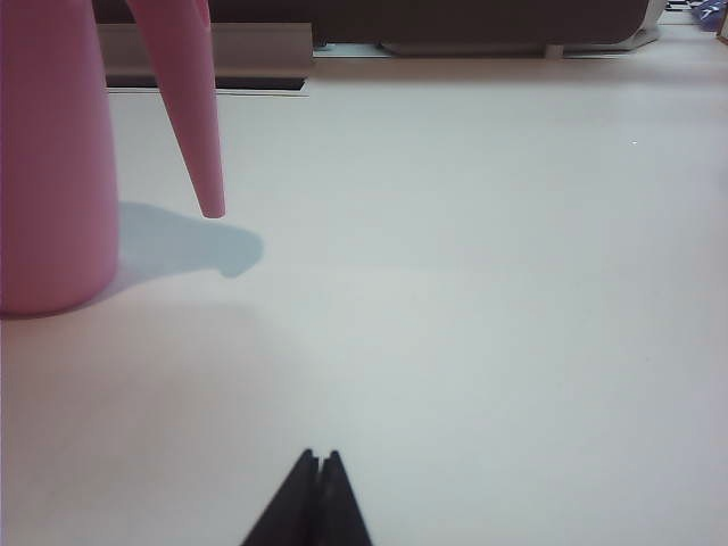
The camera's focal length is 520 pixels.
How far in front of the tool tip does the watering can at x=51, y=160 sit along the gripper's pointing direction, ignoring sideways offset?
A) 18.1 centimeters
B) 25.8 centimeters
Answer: A
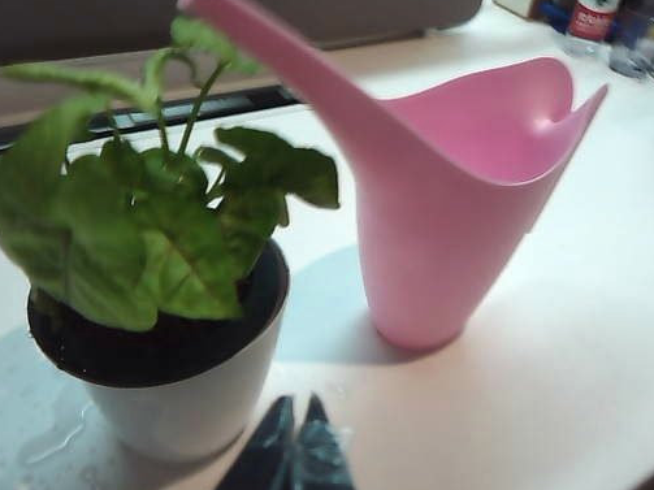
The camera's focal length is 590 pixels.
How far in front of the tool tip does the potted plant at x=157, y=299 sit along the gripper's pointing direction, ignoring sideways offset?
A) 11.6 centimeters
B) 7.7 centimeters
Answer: A
